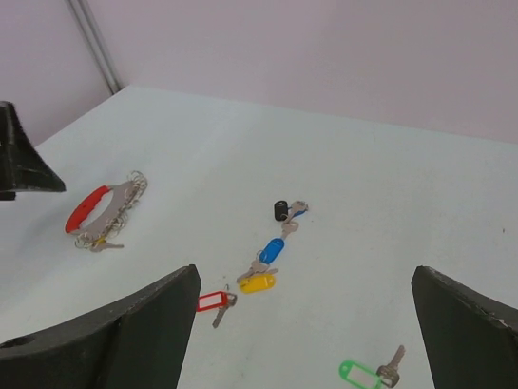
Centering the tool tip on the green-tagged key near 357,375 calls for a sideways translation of 5.6 cm right.
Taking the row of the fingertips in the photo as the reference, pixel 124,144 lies above it.
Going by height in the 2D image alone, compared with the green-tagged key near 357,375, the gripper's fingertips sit higher.
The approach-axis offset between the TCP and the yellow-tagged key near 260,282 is 17.9 cm.
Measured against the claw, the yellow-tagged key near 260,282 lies left.
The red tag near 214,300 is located 36.6 cm from the end effector's fingertips.
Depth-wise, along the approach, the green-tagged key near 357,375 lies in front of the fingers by 5.4 cm.
